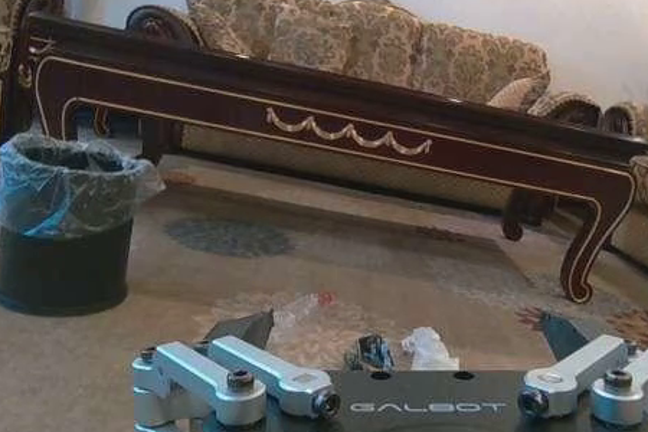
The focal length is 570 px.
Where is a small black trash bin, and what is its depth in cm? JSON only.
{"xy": [62, 196], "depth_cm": 93.5}
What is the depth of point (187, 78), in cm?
150.4
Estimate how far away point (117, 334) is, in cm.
96.7
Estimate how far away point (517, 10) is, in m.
3.578
